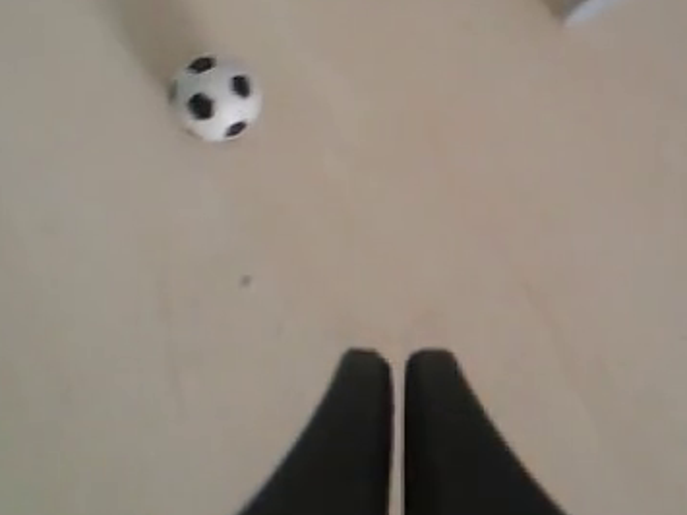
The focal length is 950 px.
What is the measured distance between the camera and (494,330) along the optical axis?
0.42m

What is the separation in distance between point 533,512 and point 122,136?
0.33 m

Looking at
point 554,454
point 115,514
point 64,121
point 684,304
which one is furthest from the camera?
point 684,304

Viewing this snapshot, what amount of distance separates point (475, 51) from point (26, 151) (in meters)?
0.21

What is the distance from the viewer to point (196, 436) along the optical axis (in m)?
0.37

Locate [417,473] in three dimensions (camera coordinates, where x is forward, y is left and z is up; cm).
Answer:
(10.0, -0.8, -2.2)

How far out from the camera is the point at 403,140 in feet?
1.41

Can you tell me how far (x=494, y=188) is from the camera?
1.436 ft

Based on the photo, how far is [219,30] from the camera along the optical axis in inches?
16.32

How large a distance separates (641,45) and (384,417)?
17.19 inches

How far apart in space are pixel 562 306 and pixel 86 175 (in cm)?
21.4

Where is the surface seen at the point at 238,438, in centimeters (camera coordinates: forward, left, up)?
(37.5, 3.9, -6.8)

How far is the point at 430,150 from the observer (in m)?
0.43

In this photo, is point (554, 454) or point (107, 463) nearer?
point (107, 463)

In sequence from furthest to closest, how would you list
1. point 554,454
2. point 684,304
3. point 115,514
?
1. point 684,304
2. point 554,454
3. point 115,514

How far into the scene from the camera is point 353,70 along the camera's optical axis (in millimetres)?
430

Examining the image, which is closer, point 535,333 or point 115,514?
point 115,514

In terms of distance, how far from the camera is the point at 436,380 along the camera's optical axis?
0.11m

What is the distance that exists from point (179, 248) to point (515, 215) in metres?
0.15

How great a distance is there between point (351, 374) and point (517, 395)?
1.053ft

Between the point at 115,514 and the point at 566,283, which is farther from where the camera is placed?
the point at 566,283

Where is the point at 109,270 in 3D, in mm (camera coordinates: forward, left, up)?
(376, 89, -4)

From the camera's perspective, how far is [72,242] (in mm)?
374
